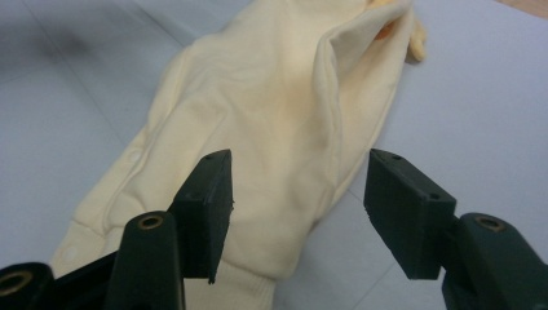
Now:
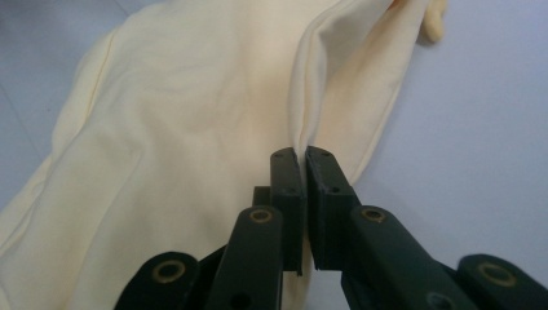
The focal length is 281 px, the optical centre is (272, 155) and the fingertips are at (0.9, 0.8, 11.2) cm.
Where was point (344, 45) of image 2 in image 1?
[350, 53]
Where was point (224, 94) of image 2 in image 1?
[269, 87]
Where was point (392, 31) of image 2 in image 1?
[386, 51]
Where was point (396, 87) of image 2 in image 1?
[393, 88]
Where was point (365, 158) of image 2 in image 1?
[374, 135]
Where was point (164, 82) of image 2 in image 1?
[231, 75]
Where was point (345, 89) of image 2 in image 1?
[355, 91]
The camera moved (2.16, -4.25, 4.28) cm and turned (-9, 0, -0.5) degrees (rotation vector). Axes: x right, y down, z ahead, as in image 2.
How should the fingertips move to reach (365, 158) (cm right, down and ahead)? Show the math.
Same point in image 1: (374, 135)
Lens distortion: small
Corrected for the turn = (374, 135) rotated by (9, 0, 0.5) degrees = (377, 91)
Disparity in y = 91 - 158 = -67 px
Pixels from centre = 91 - 155 = -64 px
Depth = (focal length * move down - pixels from centre * move ahead) / disparity = (281 * (-4.25) - (-64) * 4.28) / (-67) = (-1194.25 - (-273.92)) / (-67) = -920.33 / (-67) = 13.7 cm
Right of the camera = (x - centre x) * depth / focal length = (365 - 272) * 13.7 / 281 = 4.5 cm
Down from the camera = (y - centre y) * depth / focal length = (158 - 155) * 13.7 / 281 = 0.1 cm
Offset = (right, down, depth) - fingertips = (4.5, 0.1, 13.7) - (0.9, 0.8, 11.2) = (3.6, -0.7, 2.5) cm
Between the fingers? no
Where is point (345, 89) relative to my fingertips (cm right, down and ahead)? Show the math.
Same point in image 1: (355, 91)
Lens distortion: small
Corrected for the turn = (355, 91) rotated by (9, 0, 0.5) degrees = (360, 43)
Disparity in y = 43 - 89 = -46 px
Pixels from centre = 43 - 155 = -112 px
Depth = (focal length * move down - pixels from centre * move ahead) / disparity = (281 * (-4.25) - (-112) * 4.28) / (-46) = (-1194.25 - (-479.36)) / (-46) = -714.89 / (-46) = 15.5 cm
Right of the camera = (x - centre x) * depth / focal length = (345 - 272) * 15.5 / 281 = 4.0 cm
Down from the camera = (y - centre y) * depth / focal length = (89 - 155) * 15.5 / 281 = -3.6 cm
Offset = (right, down, depth) - fingertips = (4.0, -3.6, 15.5) - (0.9, 0.8, 11.2) = (3.1, -4.4, 4.3) cm
Between the fingers? no
